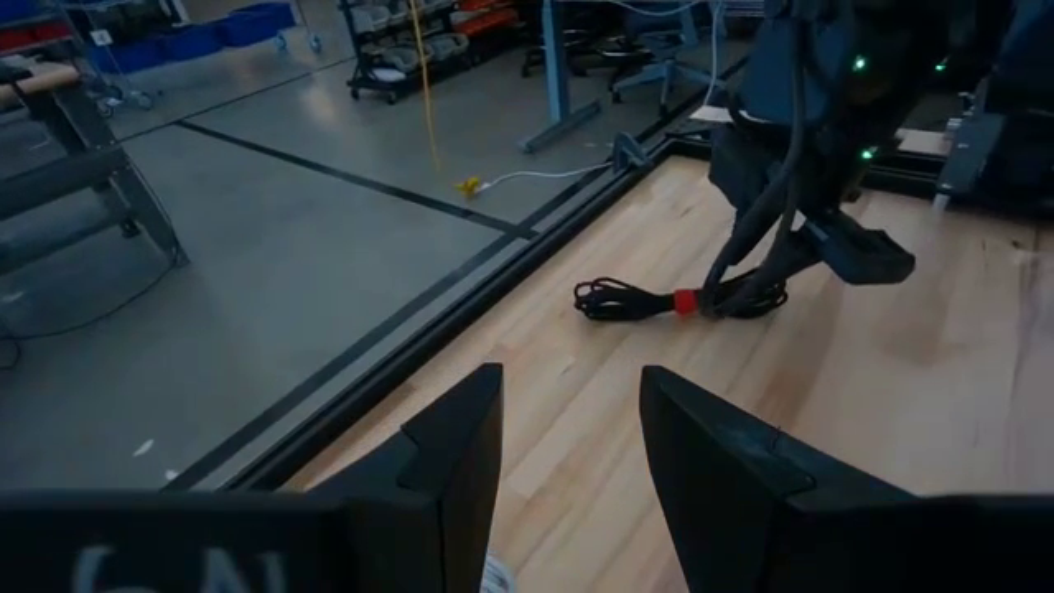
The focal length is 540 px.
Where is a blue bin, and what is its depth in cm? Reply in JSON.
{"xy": [191, 42], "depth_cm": 447.3}
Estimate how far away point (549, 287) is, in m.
0.528
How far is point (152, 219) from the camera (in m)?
2.217
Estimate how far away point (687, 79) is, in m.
3.373
